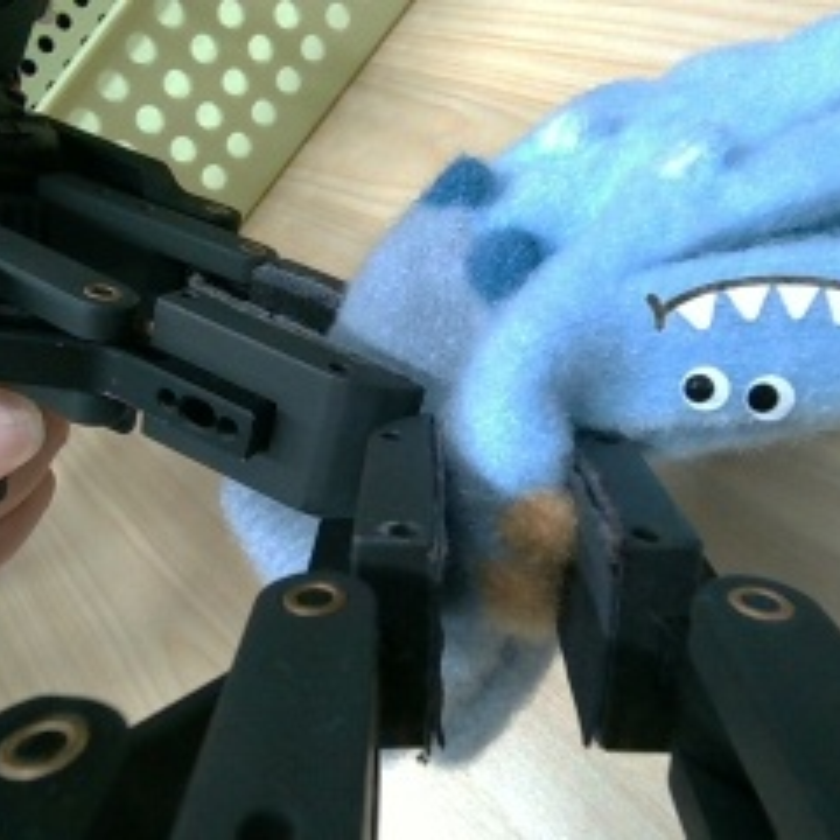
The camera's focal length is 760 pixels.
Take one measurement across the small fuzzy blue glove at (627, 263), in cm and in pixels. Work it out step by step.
Real size: about 4.9 cm
Opposite edges: (529, 135), (766, 443)
Size in pixels = sqrt((766 - 529)^2 + (443 - 135)^2) = 389 px
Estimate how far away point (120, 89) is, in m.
0.241
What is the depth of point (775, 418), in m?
0.080
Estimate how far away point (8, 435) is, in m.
0.131
